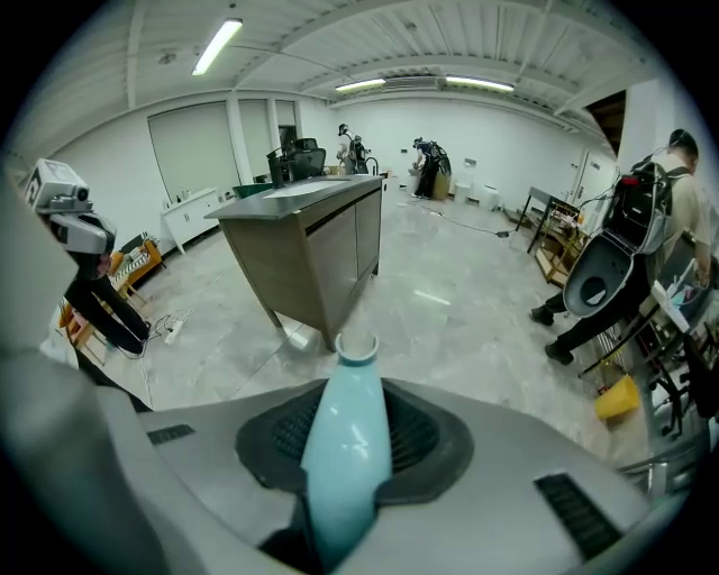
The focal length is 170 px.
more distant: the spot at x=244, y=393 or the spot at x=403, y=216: the spot at x=403, y=216
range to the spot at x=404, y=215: 2.51 m
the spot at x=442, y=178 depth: 3.13 m
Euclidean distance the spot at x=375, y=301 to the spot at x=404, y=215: 1.98 m
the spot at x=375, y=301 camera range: 1.18 m
